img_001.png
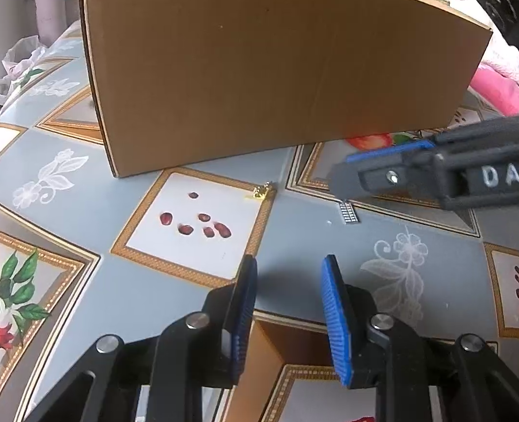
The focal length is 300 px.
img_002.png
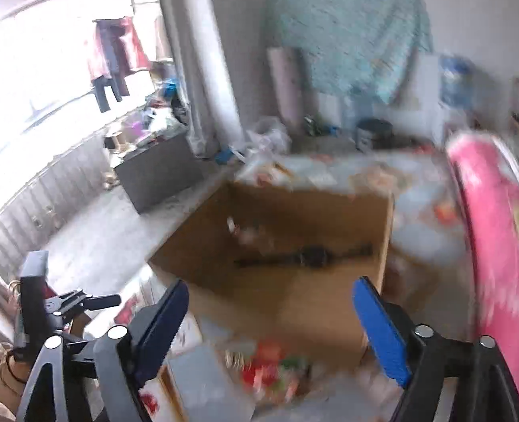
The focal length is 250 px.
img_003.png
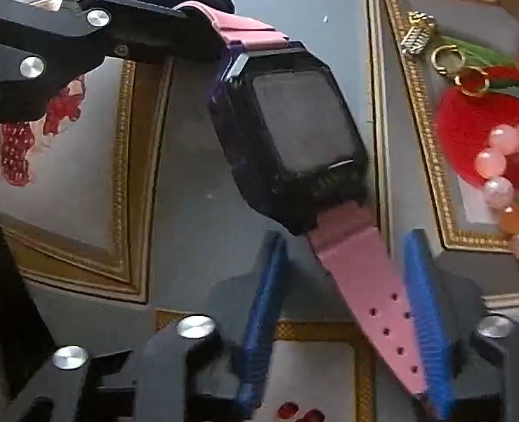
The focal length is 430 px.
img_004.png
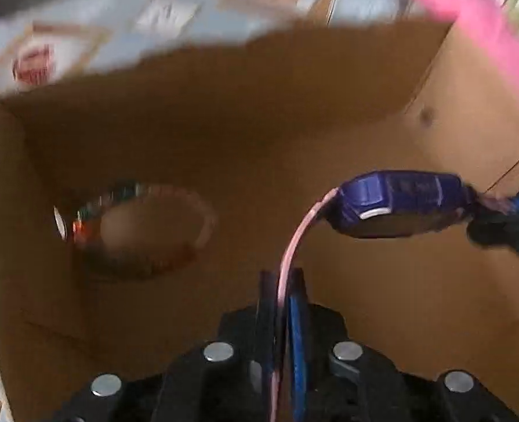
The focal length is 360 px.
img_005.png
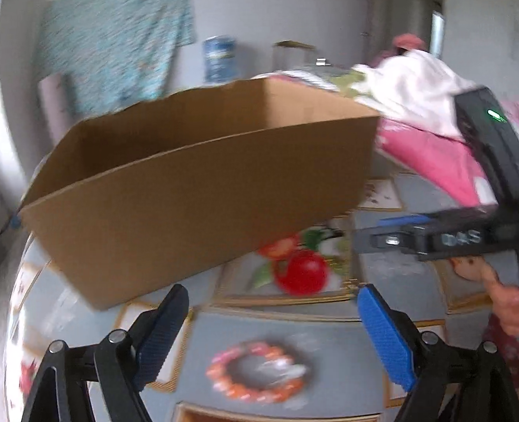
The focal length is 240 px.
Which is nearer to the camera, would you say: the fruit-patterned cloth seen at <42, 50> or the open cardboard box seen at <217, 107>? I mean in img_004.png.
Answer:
the open cardboard box
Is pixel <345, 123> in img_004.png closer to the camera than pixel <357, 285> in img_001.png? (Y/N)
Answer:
N
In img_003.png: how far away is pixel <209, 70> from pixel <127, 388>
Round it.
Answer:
11 centimeters
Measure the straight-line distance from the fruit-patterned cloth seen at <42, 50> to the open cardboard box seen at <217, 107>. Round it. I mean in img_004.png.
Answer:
26 centimeters
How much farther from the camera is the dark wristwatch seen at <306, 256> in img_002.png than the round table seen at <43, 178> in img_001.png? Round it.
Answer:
22 centimeters
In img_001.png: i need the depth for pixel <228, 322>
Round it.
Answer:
8 centimeters
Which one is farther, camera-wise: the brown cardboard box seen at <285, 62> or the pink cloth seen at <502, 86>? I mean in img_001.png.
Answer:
the pink cloth
